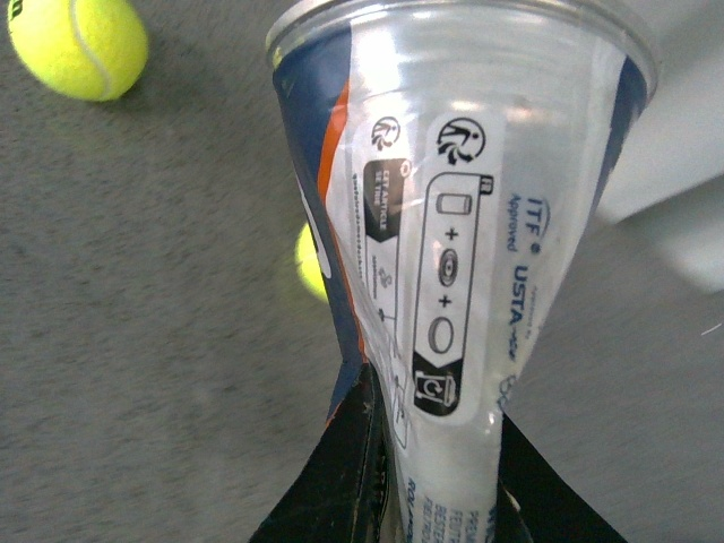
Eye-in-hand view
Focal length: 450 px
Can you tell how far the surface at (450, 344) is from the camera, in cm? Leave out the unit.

6.3

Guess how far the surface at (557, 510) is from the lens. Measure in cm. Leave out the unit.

6.1

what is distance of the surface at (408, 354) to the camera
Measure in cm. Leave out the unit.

6.5

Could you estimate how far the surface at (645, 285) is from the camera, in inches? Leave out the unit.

17.7

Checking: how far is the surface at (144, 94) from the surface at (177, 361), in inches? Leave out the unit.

7.3

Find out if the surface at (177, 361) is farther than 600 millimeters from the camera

no

